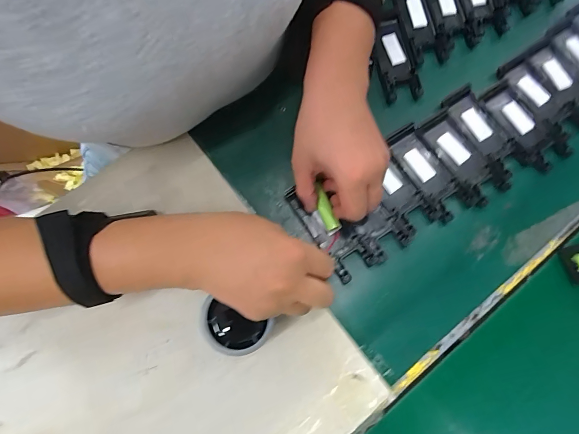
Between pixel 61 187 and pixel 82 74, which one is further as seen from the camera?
pixel 61 187

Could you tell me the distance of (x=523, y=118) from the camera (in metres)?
0.378

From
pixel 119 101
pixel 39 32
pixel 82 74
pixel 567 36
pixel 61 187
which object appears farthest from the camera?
pixel 61 187

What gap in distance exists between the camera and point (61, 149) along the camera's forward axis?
0.980 m

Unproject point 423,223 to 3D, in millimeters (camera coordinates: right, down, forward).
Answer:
(132, 7, 349)

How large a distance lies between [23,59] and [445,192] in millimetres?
342

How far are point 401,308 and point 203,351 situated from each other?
0.188m

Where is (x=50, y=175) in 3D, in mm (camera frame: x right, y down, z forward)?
(-600, -105, 887)

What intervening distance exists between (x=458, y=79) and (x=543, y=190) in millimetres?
147

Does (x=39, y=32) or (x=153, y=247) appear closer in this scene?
(x=39, y=32)

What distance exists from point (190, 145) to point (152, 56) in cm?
15.5

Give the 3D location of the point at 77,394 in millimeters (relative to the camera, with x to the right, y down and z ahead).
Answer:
(-190, 159, 317)

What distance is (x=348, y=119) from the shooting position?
0.274m

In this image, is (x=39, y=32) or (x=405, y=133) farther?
(x=405, y=133)

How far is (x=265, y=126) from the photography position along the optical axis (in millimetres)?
376

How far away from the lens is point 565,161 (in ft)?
1.189

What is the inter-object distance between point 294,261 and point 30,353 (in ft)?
0.908

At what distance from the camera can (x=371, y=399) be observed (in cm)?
31.7

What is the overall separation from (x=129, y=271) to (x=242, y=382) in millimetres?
144

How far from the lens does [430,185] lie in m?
0.357

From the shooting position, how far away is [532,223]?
1.161 feet

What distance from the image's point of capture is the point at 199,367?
317 millimetres

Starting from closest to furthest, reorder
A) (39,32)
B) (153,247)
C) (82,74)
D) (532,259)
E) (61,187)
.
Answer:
(39,32)
(82,74)
(153,247)
(532,259)
(61,187)
